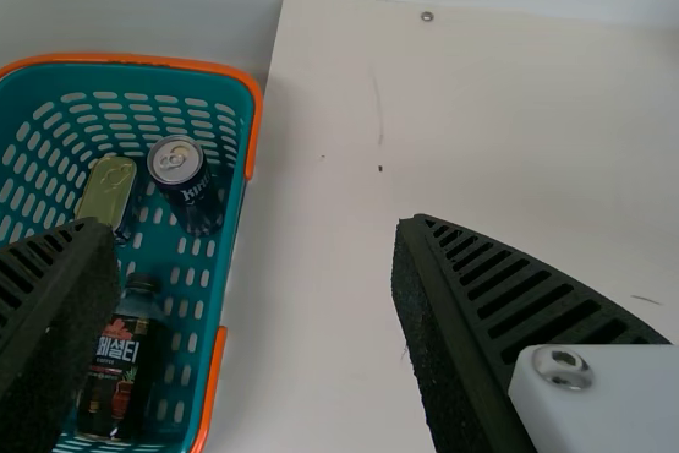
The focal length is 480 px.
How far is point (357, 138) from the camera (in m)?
0.49
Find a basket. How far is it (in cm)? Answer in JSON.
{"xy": [58, 113], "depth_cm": 53.1}
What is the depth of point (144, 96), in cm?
52.3
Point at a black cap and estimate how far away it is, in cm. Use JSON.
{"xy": [144, 282], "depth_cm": 51.8}
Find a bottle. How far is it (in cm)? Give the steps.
Pixel: (120, 377)
Endpoints: (102, 439), (147, 276)
Size in the image = sqrt((147 - 102)^2 + (439 - 276)^2) = 169 px
Actual size ≈ 16.1 cm
Depth = focal length * actual size / size in the image = 480 * 16.1 / 169 = 45.7 cm
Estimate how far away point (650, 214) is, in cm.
44.6
